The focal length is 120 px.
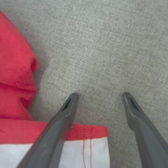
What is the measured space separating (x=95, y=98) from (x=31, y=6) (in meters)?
0.109

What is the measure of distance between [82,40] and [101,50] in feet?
0.066

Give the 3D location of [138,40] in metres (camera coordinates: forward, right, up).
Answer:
(0.088, 0.044, 0.036)

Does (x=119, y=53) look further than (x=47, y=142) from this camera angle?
Yes

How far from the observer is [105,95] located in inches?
3.78

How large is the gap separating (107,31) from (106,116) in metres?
0.073

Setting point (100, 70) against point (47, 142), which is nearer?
point (47, 142)

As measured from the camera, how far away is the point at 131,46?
8.9cm

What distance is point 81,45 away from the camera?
0.102m

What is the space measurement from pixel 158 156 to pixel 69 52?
98mm

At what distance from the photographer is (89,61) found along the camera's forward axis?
0.100m

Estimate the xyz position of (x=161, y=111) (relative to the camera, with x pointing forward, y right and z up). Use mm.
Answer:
(82, 62, -22)

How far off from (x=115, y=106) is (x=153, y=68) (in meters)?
0.044

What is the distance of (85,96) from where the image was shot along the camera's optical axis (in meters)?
0.101

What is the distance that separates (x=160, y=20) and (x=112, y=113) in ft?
0.286

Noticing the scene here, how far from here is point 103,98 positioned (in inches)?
3.81

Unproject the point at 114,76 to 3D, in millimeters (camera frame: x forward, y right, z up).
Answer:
(94, 25, 7)

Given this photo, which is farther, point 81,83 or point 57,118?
point 81,83

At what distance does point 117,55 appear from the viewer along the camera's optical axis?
0.093 m

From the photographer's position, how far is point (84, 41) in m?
0.102

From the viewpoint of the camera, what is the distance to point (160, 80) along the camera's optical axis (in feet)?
0.271
